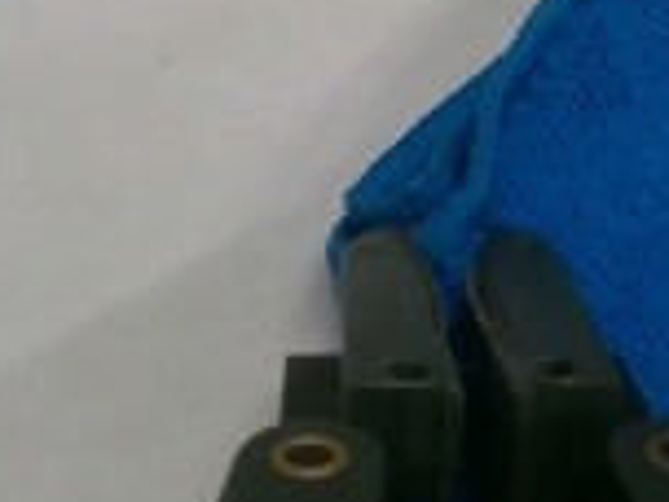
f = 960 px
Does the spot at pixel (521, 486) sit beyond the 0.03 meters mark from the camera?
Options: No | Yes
Yes
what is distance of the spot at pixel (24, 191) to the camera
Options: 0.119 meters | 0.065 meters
0.119 meters
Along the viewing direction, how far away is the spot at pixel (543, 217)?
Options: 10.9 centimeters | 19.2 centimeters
10.9 centimeters
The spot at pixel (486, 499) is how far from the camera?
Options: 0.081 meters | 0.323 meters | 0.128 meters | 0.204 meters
0.081 meters
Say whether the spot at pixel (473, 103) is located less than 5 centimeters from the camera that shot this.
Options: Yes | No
No
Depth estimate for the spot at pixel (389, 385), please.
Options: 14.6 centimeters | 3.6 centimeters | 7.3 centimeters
7.3 centimeters
